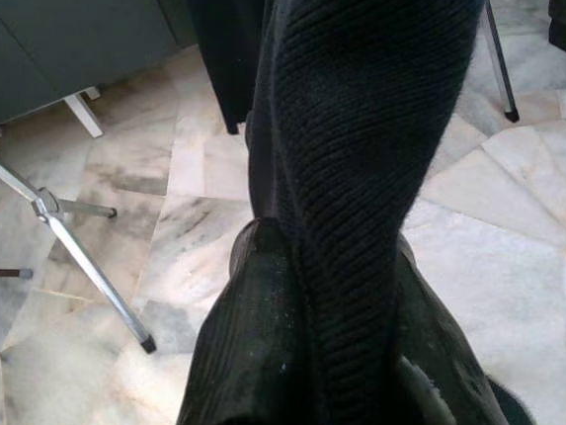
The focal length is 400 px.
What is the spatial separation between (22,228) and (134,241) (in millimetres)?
386

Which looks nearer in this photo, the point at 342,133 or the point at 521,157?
the point at 342,133

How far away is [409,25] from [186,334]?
0.888 metres

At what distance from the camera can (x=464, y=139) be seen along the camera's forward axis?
1015 mm

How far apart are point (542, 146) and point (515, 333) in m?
0.489

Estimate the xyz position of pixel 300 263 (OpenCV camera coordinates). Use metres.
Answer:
(0.003, 0.008, 0.063)

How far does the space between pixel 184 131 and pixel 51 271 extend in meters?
0.538

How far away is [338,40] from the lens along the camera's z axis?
0.187 ft

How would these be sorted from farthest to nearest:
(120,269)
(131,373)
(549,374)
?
(120,269) > (131,373) > (549,374)

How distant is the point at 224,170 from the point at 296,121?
42.17 inches

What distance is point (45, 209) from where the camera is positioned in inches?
30.55

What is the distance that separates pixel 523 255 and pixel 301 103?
90.8 centimetres

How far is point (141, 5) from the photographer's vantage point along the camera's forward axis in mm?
1021

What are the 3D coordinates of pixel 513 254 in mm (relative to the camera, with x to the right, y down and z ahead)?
(479, 87, 821)

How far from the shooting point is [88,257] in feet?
2.663

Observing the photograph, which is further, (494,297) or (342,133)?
(494,297)

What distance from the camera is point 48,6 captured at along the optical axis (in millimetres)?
953

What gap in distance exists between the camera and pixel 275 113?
64 mm

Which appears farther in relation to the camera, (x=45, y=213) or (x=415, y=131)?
(x=45, y=213)

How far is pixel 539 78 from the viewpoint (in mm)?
1089

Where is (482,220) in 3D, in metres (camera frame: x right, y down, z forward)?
(0.443, 0.019, 0.878)

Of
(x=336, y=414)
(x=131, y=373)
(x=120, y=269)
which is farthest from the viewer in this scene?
(x=120, y=269)

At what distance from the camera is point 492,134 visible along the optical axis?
1.008 meters
